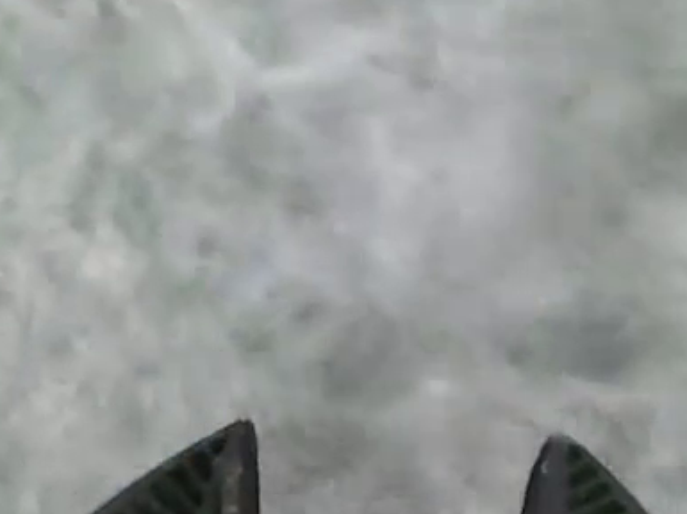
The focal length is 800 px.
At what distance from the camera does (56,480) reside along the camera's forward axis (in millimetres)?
128

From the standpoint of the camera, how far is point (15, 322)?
120 millimetres

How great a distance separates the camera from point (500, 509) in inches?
5.88

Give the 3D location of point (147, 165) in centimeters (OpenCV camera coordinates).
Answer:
(-2.9, -1.3, 11.8)

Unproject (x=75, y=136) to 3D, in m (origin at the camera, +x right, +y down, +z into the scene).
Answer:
(-0.038, -0.017, 0.115)

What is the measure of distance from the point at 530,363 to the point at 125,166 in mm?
76

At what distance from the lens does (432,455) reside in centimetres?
14.3

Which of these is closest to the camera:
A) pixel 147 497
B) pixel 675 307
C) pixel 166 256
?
pixel 147 497

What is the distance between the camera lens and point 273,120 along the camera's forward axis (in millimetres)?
121

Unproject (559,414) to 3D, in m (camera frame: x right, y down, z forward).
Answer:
(0.039, 0.029, 0.146)

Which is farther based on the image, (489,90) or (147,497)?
(489,90)

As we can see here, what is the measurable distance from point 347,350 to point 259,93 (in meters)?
0.044

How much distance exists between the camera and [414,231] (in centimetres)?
13.1

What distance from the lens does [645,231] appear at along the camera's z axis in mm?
139

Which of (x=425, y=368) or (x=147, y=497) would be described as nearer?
(x=147, y=497)

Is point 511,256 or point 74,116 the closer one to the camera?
point 74,116

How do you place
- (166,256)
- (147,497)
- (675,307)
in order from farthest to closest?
(675,307), (166,256), (147,497)

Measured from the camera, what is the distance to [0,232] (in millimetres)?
116

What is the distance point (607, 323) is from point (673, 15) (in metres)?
0.051

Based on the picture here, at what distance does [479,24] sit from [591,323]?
5.5 cm

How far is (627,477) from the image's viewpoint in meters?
0.153

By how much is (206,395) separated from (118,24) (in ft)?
0.189

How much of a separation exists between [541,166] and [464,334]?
3.0 centimetres
